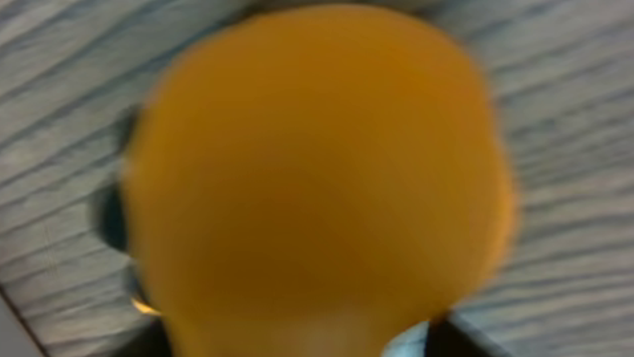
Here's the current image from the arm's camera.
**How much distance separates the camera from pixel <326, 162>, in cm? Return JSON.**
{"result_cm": 6.9}

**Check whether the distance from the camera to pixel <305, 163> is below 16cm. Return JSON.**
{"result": true}

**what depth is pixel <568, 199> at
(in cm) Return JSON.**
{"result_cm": 12.0}

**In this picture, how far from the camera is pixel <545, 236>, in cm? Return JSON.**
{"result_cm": 12.4}

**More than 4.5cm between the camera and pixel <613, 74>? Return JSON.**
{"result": true}

